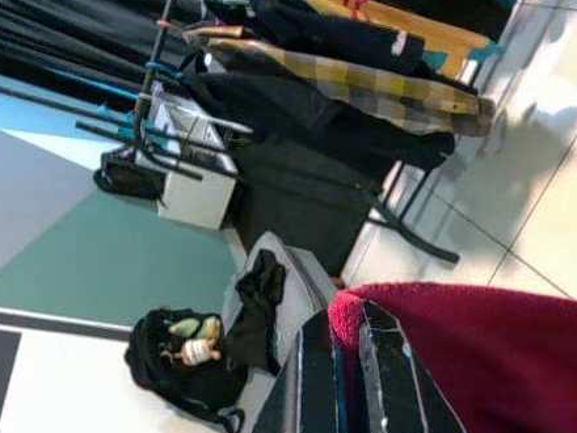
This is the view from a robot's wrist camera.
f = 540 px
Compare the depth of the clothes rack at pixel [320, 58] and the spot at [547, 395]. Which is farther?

clothes rack at pixel [320, 58]

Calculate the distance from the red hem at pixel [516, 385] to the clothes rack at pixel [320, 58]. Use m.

1.055

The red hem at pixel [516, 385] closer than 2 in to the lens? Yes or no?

no

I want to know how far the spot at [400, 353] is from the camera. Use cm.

8.5

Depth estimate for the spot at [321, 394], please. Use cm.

7.9

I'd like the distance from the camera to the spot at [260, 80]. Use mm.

1109

